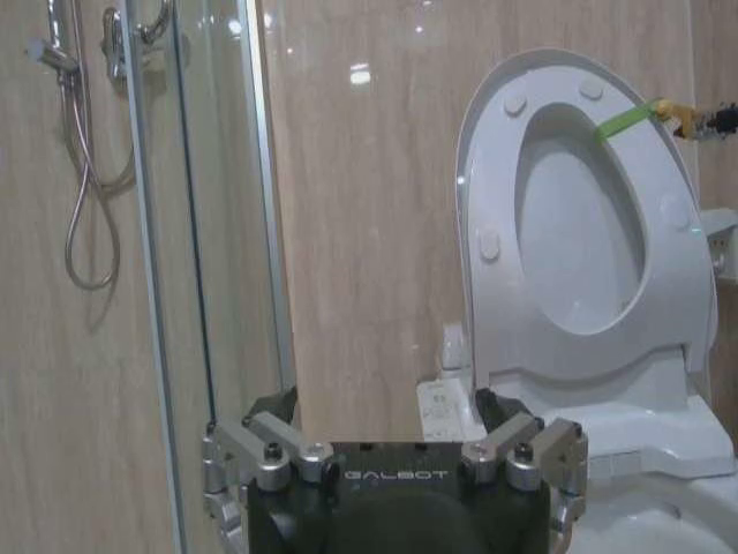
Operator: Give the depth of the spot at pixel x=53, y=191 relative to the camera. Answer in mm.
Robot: Around 1005mm.
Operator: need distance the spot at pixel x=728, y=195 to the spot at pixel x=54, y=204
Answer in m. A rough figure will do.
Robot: Around 1.72m.
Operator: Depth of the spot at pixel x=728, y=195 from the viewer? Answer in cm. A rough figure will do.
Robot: Around 89cm.
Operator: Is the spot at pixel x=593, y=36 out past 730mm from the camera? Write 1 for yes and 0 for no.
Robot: 1
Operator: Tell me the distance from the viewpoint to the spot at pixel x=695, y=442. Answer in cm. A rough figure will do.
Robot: Around 53cm.
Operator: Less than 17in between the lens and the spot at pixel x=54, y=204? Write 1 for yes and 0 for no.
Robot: 0
